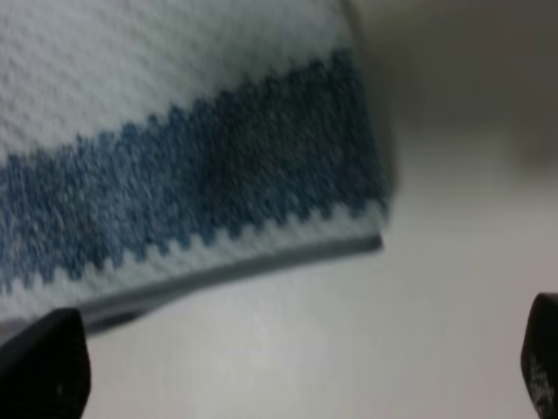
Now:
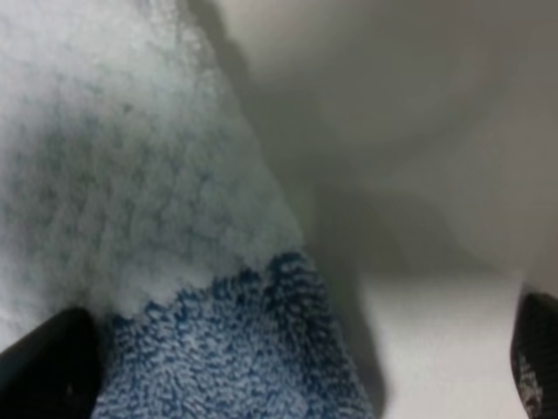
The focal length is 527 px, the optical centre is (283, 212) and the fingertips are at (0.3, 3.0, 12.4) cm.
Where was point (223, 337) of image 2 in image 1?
[293, 113]
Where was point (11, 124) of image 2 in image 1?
out of view
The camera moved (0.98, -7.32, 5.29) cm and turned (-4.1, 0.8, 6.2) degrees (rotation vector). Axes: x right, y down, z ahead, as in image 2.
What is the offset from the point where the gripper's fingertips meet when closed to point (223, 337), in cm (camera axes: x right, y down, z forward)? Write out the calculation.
In image 1: (293, 113)
Lens distortion: small
Without the rotation = (293, 113) rotated by (4.1, -0.8, -6.2) degrees = (273, 73)
Parallax in y = 73 − 337 = -264 px
Pixels from centre = 73 − 212 = -139 px
Depth = (focal length × move down − pixels from centre × move ahead) / parallax = (527 × (-7.32) − (-139) × 5.29) / (-264) = (-3857.64 − (-735.31)) / (-264) = -3122.33 / (-264) = 11.8 cm
Right of the camera = (x − centre x) × depth / focal length = (223 − 283) × 11.8 / 527 = -1.3 cm
Down from the camera = (y − centre y) × depth / focal length = (337 − 212) × 11.8 / 527 = 2.8 cm
Offset = (right, down, depth) − fingertips = (-1.3, 2.8, 11.8) − (0.3, 3.0, 12.4) = (-1.6, -0.2, -0.6) cm
Would the fingertips close on that exact spot? yes
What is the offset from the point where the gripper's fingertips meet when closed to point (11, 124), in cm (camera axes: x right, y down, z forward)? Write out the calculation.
In image 1: out of view, so can't triangulate
Depth by eye ≈ 10.8 cm
Right of the camera = (x − centre x) × depth / focal length = (11 − 283) × 10.8 / 527 = -5.6 cm
Down from the camera = (y − centre y) × depth / focal length = (124 − 212) × 10.8 / 527 = -1.8 cm
Offset = (right, down, depth) − fingertips = (-5.6, -1.8, 10.8) − (0.3, 3.0, 12.4) = (-5.9, -4.8, -1.6) cm
Would the fingertips close on that exact spot? no
